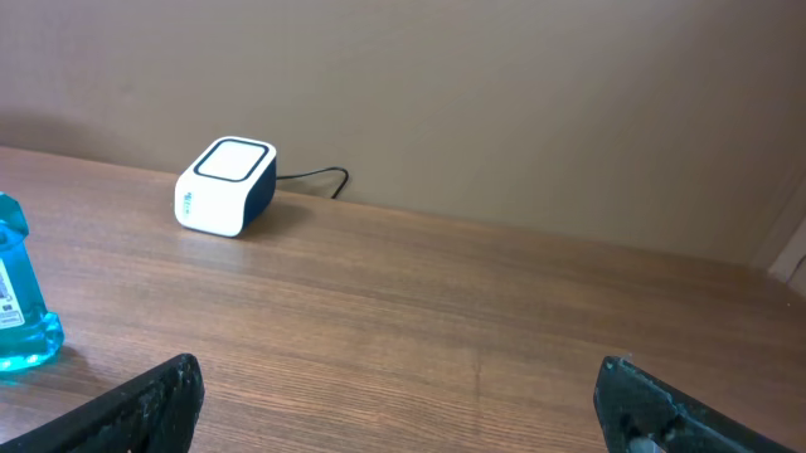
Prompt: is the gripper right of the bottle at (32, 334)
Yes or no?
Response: yes

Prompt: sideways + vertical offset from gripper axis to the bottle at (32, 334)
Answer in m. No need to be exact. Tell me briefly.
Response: You'd move 0.26 meters to the left and 0.12 meters down.

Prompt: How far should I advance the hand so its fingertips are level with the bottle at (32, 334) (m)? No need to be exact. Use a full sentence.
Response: Projected onto the approach axis, the distance from the fingertips to the bottle at (32, 334) comes to 0.15 meters.

